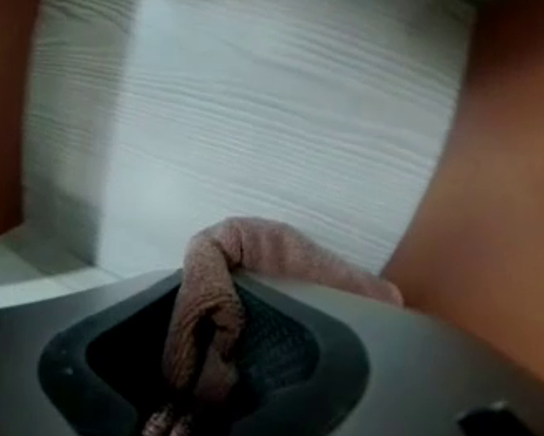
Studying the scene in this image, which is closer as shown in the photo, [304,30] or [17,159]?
[304,30]

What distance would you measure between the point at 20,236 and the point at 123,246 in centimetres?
10.1

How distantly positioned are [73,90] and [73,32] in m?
0.038

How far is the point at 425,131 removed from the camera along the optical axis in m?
0.123

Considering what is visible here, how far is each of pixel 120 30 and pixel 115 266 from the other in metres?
0.165

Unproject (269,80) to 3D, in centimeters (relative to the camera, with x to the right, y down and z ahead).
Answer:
(0.1, -6.6, 11.2)

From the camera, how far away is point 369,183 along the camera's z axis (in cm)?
13.6

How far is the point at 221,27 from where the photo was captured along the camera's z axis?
0.323 feet

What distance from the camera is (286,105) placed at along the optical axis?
0.117 m

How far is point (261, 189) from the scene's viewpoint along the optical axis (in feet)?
0.452

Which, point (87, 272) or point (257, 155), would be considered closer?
point (257, 155)

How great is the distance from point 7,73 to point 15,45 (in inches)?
0.81

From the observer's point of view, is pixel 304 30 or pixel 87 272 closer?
pixel 304 30

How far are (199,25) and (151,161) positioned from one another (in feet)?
0.268

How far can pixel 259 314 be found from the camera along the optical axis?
0.294ft

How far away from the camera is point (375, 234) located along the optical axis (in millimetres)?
149

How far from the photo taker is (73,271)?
0.511 feet

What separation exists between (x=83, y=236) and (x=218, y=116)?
0.456ft

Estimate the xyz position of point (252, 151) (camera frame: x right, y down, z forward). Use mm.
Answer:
(-9, -34, 128)

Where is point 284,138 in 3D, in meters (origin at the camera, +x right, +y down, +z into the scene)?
(0.007, -0.040, 0.125)

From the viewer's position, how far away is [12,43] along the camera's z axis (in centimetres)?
7.7
